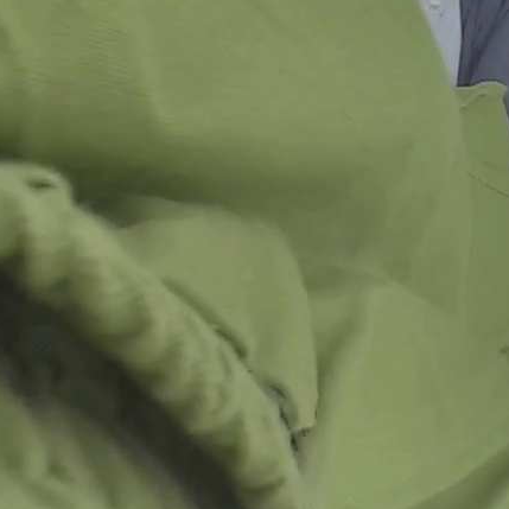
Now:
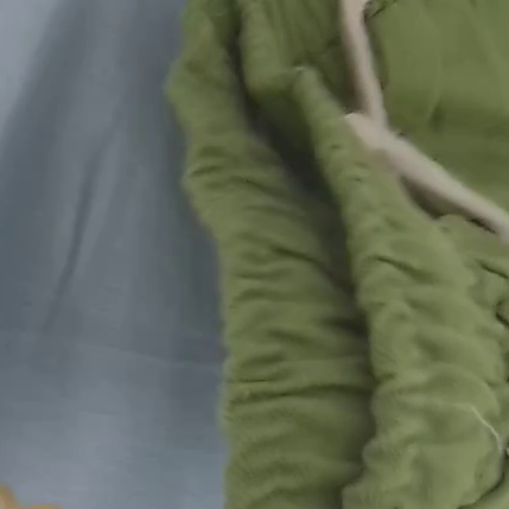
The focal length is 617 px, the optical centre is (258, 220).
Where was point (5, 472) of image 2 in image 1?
out of view
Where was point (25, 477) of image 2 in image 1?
out of view
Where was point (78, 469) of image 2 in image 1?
out of view
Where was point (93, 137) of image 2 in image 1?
out of view
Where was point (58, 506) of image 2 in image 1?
out of view
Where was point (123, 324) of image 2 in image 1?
out of view
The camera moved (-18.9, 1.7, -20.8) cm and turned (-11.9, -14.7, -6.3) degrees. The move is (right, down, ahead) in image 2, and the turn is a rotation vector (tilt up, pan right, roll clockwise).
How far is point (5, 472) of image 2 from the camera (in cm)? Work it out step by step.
Match in image 1: out of view, so can't triangulate
Depth ≈ 12.8 cm
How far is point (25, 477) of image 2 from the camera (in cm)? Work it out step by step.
Match in image 1: out of view, so can't triangulate
Depth ≈ 13.3 cm
